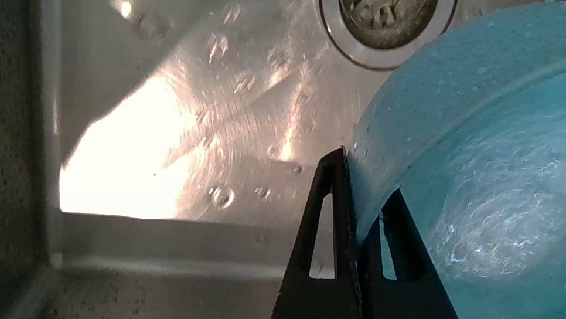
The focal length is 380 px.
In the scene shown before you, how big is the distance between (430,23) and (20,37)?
291mm

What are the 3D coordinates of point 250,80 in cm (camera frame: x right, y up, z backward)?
(-2.5, 6.1, -30.3)

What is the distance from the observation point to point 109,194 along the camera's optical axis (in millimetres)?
315

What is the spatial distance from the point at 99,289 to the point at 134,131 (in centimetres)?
13.3

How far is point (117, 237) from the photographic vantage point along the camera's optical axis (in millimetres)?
329

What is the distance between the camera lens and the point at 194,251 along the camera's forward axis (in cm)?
34.7

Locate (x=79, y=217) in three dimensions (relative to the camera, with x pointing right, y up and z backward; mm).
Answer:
(-163, -47, -316)

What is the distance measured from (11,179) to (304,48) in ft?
0.73

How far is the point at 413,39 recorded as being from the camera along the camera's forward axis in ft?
1.03

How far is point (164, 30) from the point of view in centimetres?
28.0

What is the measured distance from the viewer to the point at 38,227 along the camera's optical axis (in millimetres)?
304

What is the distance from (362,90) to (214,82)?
0.12 metres

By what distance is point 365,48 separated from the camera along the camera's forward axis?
308 millimetres

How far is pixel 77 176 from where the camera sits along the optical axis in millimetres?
306

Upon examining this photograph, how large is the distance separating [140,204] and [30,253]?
0.08 metres

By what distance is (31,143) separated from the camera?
0.911 feet

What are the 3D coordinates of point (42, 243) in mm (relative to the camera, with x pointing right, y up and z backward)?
(-189, -67, -310)

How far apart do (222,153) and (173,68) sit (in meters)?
0.07
